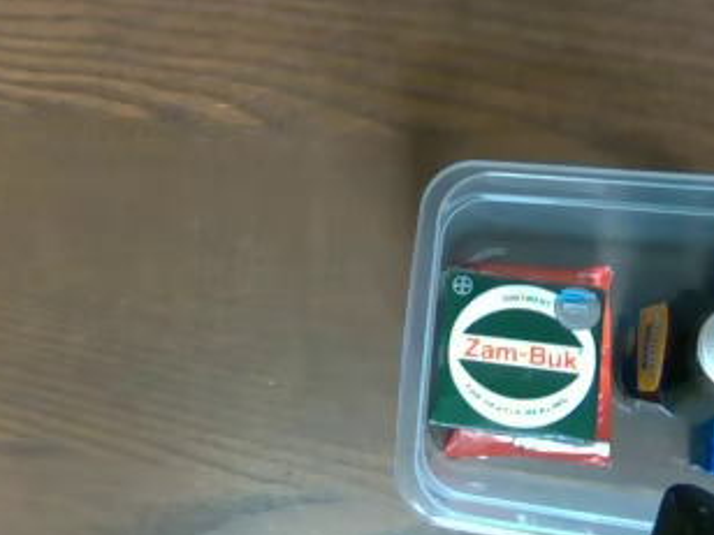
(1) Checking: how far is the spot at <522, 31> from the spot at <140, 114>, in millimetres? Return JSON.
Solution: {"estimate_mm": 206}
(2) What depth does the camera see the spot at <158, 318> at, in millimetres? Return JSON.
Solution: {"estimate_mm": 387}
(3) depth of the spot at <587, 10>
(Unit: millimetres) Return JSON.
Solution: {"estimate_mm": 392}
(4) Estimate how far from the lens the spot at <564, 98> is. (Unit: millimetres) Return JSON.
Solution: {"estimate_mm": 387}
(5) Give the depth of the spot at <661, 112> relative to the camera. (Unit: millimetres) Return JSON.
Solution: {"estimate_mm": 383}
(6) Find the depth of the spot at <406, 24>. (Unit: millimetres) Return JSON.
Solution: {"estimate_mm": 398}
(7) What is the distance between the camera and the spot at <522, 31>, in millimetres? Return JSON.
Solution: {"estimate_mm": 393}
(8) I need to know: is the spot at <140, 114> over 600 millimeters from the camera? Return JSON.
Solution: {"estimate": false}
